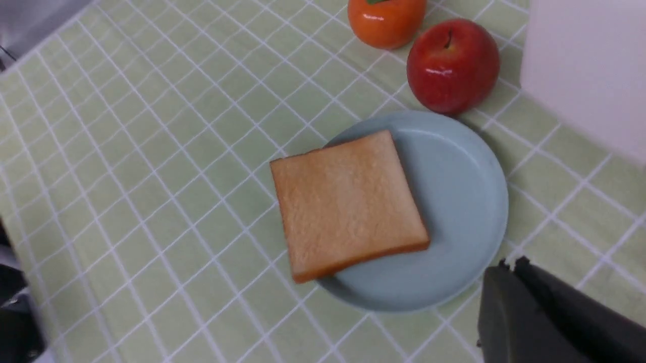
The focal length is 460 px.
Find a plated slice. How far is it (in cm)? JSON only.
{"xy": [345, 201], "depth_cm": 41.1}
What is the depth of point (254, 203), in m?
0.49
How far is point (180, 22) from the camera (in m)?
0.70
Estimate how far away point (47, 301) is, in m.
0.52
